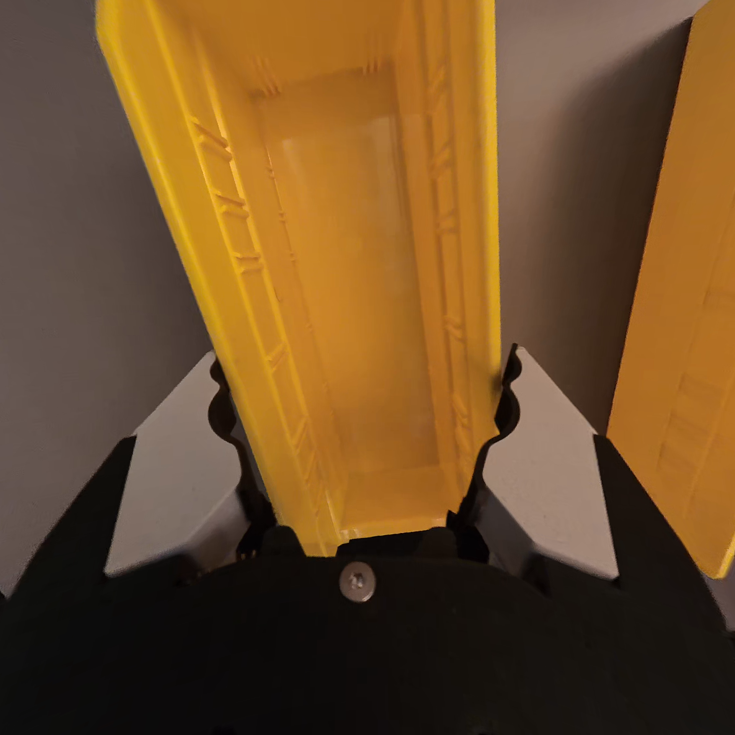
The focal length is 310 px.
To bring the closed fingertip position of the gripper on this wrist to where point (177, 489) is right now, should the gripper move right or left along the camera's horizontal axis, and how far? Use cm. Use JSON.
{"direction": "left", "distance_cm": 4.2}

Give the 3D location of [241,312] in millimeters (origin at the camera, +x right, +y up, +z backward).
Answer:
(-52, 22, -126)

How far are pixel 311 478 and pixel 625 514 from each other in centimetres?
14.5

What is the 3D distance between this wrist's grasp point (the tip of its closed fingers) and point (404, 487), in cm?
13.6

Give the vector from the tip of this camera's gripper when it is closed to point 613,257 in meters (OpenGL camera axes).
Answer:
(0.158, 0.056, -0.045)

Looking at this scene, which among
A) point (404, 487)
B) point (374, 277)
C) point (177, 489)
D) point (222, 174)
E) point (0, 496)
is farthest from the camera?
point (0, 496)

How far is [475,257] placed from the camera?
11.2cm

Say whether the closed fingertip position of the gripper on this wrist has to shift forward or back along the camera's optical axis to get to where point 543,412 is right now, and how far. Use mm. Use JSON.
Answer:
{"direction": "back", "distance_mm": 63}

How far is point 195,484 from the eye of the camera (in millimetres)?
70

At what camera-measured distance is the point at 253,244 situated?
0.144 m

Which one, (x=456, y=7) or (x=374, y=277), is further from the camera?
(x=374, y=277)

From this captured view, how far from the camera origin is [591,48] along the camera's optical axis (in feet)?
0.528

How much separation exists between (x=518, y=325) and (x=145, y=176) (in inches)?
9.99

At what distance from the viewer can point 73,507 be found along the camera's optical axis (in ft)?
0.216

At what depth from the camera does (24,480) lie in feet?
0.868

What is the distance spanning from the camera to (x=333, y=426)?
0.749ft

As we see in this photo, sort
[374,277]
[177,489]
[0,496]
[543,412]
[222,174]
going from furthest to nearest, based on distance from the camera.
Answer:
[0,496]
[374,277]
[222,174]
[543,412]
[177,489]

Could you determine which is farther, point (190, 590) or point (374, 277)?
point (374, 277)

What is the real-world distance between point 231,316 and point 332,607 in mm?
104

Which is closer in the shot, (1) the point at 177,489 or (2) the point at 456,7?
(1) the point at 177,489

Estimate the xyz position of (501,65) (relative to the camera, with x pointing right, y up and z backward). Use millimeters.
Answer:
(71, 160, -164)

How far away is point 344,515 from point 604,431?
212 millimetres

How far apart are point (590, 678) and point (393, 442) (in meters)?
0.201

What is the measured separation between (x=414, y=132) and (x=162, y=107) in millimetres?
107

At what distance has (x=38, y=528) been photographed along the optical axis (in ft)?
0.931

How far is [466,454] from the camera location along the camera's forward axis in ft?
0.529

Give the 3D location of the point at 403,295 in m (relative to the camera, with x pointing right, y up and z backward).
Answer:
(0.023, 0.047, -0.199)
